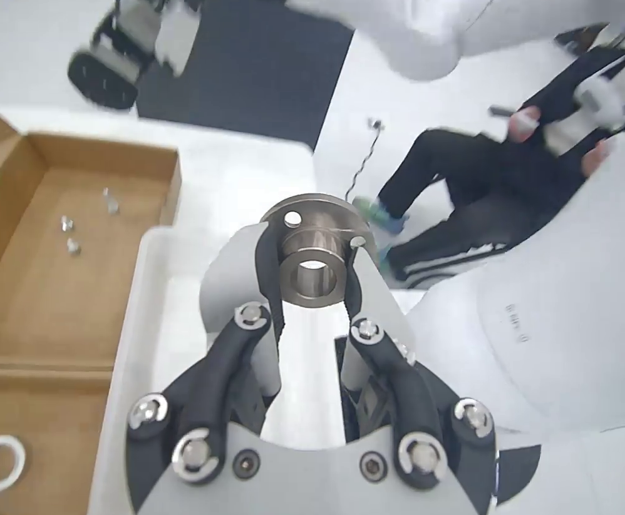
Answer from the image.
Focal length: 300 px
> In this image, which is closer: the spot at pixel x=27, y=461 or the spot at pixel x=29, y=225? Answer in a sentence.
The spot at pixel x=27, y=461 sits closer.
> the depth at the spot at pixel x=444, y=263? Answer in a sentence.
The depth is 52.6 inches.
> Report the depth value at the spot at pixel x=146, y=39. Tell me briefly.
Maybe 10.0 inches.
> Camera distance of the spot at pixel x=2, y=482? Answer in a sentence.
The spot at pixel x=2, y=482 sits about 9.8 inches away.
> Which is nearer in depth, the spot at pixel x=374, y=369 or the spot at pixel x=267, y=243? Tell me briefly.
the spot at pixel x=374, y=369
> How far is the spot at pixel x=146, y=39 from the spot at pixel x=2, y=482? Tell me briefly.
About 17.1 inches, straight-line.
